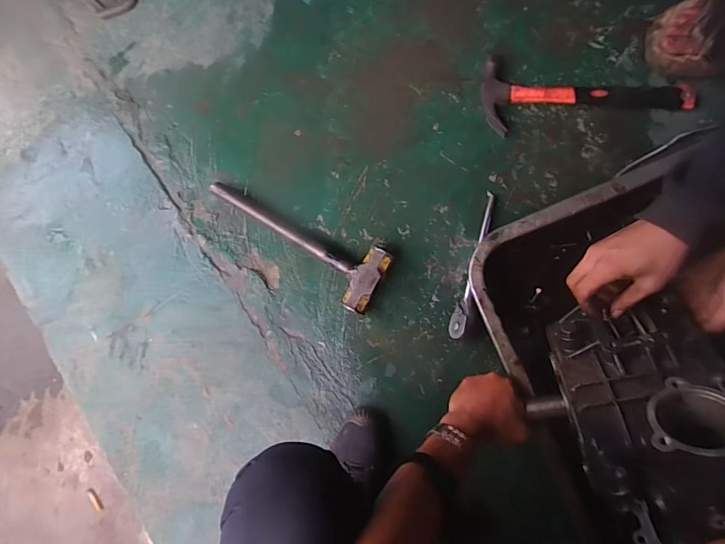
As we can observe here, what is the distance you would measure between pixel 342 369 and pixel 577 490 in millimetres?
382

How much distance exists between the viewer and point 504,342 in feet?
1.898

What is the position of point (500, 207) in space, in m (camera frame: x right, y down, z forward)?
(0.234, -0.109, 0.694)

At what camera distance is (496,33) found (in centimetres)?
69.5

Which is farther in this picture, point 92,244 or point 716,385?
point 92,244

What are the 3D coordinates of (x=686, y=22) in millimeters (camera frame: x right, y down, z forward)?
(462, -356, 574)

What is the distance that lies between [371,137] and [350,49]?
159mm

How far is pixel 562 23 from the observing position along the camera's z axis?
67.0 centimetres

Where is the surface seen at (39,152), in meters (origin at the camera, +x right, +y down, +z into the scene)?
(-0.645, -0.238, 0.840)

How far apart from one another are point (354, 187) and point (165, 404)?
1.708 feet

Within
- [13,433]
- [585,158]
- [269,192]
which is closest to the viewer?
[585,158]

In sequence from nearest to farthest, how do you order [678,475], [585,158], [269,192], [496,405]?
1. [678,475]
2. [496,405]
3. [585,158]
4. [269,192]

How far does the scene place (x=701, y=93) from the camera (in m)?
0.629

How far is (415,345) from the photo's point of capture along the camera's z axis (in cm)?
69.8

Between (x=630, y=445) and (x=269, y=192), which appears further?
(x=269, y=192)

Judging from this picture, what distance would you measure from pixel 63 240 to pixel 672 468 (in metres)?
0.996

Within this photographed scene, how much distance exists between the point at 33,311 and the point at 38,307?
0.014m

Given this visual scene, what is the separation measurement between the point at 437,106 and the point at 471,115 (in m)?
0.062

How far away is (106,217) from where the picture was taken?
2.629 feet

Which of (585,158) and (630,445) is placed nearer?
(630,445)

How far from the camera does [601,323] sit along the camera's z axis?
1.680 feet

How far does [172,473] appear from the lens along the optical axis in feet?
2.450

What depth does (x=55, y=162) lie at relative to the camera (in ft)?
2.722
